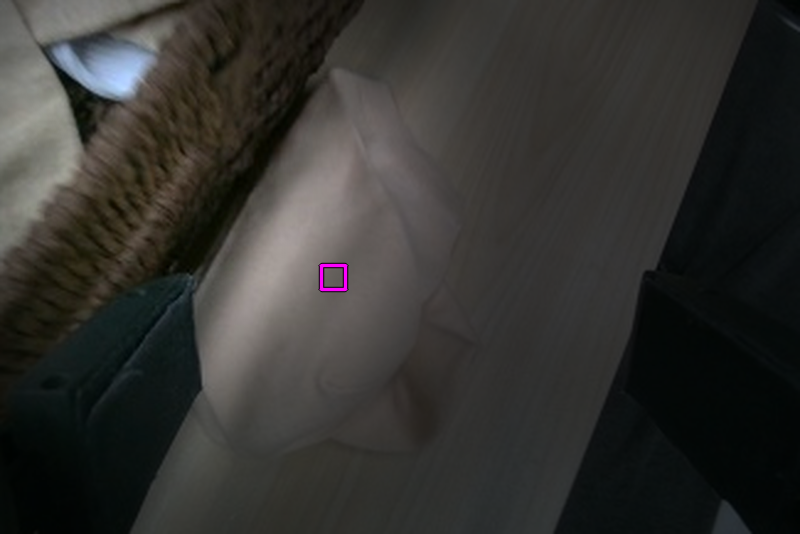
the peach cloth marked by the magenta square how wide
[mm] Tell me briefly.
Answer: 90 millimeters wide.
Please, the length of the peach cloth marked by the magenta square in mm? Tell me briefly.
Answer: About 140 millimeters.
